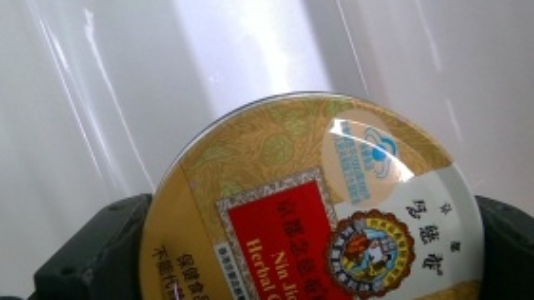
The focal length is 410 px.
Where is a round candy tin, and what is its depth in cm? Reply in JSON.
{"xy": [312, 255], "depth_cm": 7.8}
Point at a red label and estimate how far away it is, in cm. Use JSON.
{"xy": [282, 225], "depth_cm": 7.7}
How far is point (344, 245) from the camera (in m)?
0.078
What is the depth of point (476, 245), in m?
0.080
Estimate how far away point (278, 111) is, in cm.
7.5
